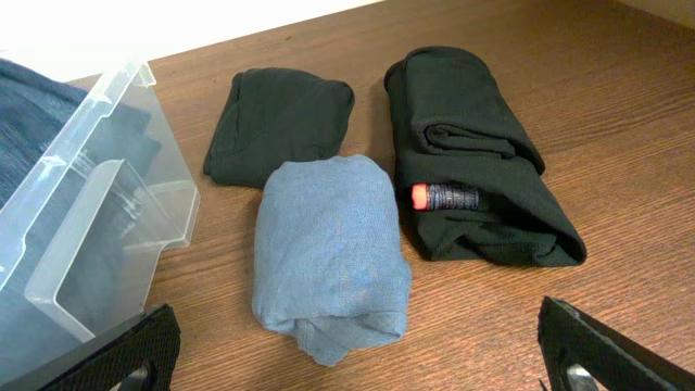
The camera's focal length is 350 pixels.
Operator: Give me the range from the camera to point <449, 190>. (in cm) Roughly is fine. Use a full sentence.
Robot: The camera is separated from point <449, 190> by 24 cm.
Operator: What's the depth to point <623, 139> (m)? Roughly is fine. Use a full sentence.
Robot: Point <623, 139> lies at roughly 0.31 m from the camera.
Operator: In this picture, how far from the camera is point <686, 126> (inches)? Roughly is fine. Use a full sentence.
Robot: The range from the camera to point <686, 126> is 12 in.
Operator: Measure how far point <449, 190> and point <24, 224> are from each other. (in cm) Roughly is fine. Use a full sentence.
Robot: The real-world distance between point <449, 190> and point <24, 224> is approximately 22 cm.
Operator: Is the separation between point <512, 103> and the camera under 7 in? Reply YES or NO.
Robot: NO.
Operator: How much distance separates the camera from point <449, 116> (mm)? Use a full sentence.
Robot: From the lens, point <449, 116> is about 266 mm away.
